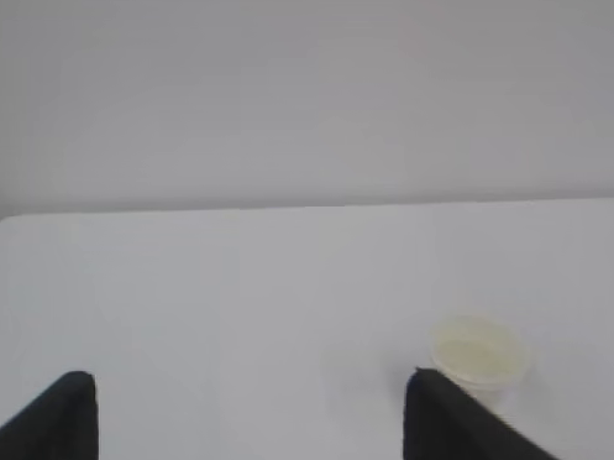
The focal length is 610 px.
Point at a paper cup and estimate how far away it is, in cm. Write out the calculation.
Location: (477, 356)
Endpoints: (441, 325), (513, 381)
Size in pixels = √((513 - 441)² + (381 - 325)²) = 91 px
True size ≈ 6.6 cm
Depth = focal length · true size / size in pixels = 610 · 6.6 / 91 = 44.2 cm
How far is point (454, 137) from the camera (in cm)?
71.8
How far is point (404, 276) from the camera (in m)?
0.647
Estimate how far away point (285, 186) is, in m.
0.762
